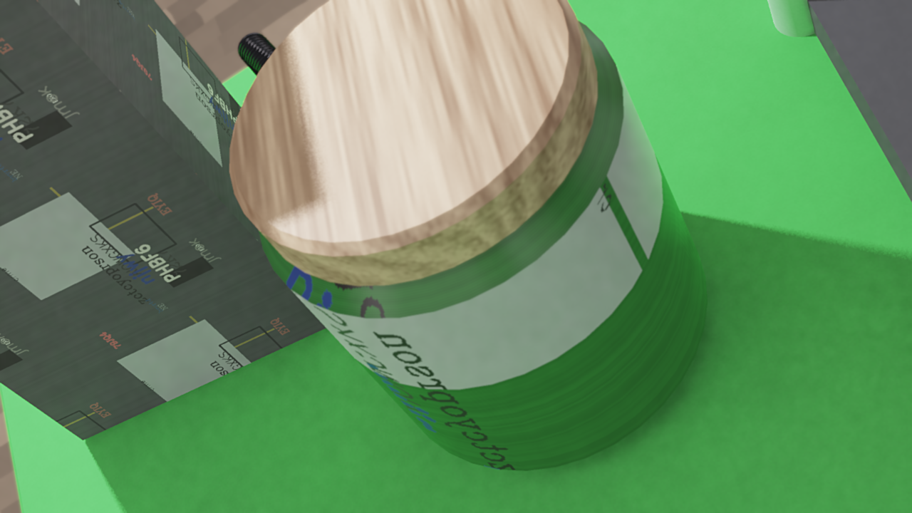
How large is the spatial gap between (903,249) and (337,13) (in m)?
0.150

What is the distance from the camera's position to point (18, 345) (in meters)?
0.337

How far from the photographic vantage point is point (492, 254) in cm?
24.0

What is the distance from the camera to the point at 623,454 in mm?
301

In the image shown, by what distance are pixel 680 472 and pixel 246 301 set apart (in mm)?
131

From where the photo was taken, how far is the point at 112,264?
322 mm

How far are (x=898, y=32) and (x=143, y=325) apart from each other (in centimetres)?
22.1

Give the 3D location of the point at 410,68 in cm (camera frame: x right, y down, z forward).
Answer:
(-1.0, -4.0, 25.6)

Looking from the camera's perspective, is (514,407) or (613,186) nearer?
(613,186)

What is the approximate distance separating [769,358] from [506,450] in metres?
0.069

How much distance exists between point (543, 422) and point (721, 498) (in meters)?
0.046

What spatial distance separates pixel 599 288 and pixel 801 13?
13.4 cm

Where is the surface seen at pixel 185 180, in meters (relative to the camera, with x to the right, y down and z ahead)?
(-0.068, -0.019, 0.306)

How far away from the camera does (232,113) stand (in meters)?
0.357

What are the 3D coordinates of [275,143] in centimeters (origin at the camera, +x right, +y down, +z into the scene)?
(-3.9, -2.4, 26.0)

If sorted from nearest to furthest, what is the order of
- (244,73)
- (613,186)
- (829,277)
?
(613,186) < (829,277) < (244,73)

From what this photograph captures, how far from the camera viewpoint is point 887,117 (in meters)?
0.307

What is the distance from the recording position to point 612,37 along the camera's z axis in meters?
0.383

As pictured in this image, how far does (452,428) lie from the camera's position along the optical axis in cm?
29.1

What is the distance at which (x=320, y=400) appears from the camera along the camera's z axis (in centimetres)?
34.8

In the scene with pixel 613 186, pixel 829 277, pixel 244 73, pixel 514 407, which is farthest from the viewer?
pixel 244 73

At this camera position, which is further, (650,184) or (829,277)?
(829,277)

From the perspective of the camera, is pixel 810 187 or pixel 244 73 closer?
pixel 810 187
